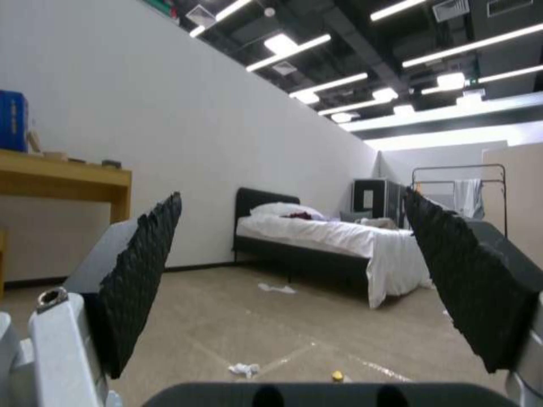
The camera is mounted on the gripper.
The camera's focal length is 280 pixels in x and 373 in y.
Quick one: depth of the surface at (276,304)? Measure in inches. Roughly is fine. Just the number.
91
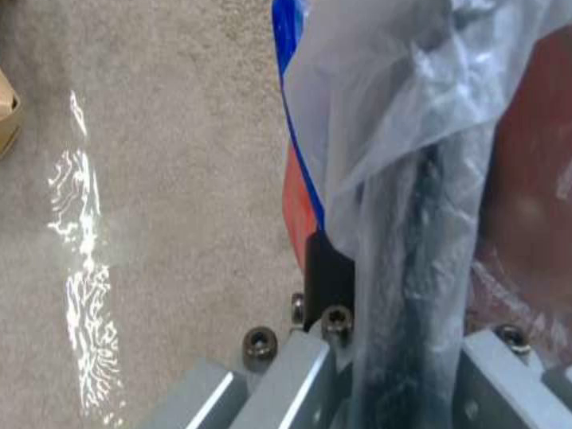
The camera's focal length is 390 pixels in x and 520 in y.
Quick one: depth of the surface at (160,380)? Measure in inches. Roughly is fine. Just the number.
16
